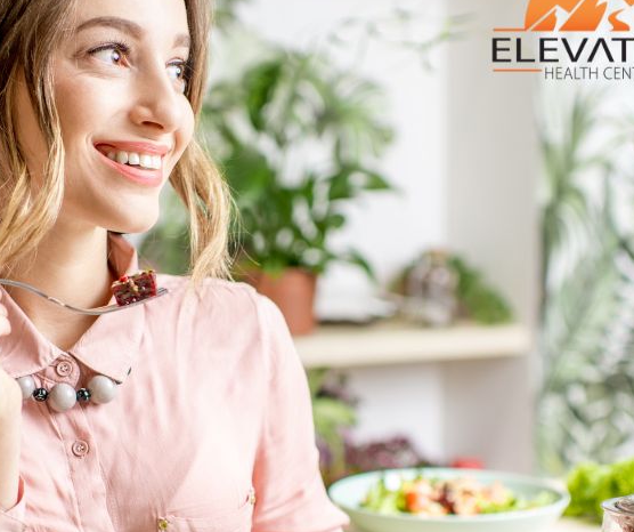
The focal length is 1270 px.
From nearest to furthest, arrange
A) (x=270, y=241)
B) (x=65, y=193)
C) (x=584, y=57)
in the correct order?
1. (x=65, y=193)
2. (x=584, y=57)
3. (x=270, y=241)

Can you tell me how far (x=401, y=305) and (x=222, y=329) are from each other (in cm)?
232

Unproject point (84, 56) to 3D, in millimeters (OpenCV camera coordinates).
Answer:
(-238, -215, 1309)

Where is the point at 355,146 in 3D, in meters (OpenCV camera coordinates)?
(0.11, -0.33, 3.52)

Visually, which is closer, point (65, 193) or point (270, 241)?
point (65, 193)

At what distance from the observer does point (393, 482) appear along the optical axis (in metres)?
1.85

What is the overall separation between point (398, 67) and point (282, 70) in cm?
61

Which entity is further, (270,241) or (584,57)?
(270,241)

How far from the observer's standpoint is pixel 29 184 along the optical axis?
1337 millimetres

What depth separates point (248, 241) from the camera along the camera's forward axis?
330 centimetres

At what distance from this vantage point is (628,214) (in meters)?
3.47

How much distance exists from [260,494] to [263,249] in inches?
71.9

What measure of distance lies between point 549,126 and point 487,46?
0.37 metres

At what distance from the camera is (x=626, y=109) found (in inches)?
137

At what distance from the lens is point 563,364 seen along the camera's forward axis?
11.6ft

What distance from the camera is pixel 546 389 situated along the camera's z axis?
3.58 metres

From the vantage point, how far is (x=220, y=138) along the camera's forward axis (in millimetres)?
3312

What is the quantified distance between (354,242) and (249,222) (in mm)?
623

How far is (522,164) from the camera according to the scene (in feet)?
11.8

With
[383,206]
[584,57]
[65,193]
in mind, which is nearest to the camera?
[65,193]

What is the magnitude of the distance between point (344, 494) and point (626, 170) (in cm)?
190

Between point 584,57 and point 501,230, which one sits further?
point 501,230

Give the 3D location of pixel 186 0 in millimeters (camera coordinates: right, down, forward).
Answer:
(-152, -309, 1487)
